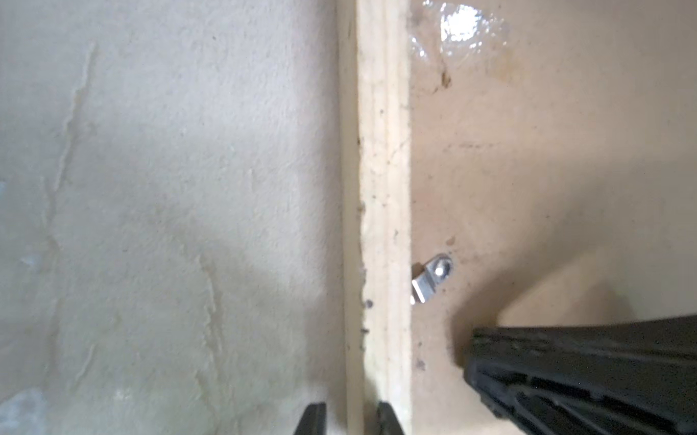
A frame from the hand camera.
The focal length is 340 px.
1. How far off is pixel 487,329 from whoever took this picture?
11.2 centimetres.
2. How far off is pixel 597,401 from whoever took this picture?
8.4 centimetres.
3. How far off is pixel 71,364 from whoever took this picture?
9.3 centimetres.
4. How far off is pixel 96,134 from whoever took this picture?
9.1 centimetres.
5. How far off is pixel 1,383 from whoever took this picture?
9.0 centimetres.
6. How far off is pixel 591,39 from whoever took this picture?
12.6 centimetres.
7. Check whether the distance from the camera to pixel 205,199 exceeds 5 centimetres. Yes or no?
Yes.
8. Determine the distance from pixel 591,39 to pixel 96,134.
16.3 centimetres.
